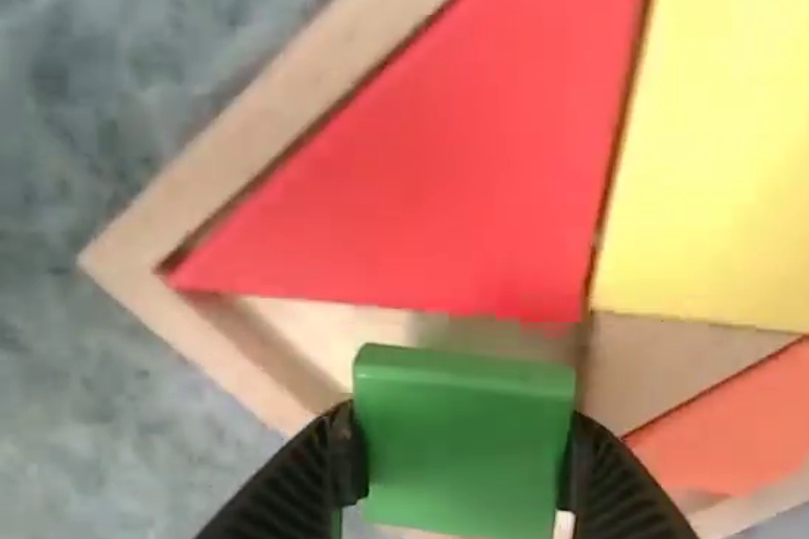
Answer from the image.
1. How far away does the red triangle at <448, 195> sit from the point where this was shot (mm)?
Somewhere near 106 mm.
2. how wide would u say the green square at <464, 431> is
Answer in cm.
I'd say 3.3 cm.
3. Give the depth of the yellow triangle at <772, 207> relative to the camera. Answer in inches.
Roughly 4.1 in from the viewpoint.
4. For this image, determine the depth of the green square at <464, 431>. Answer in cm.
About 11.1 cm from the camera.
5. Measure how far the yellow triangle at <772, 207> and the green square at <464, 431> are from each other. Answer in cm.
Close to 6.0 cm.
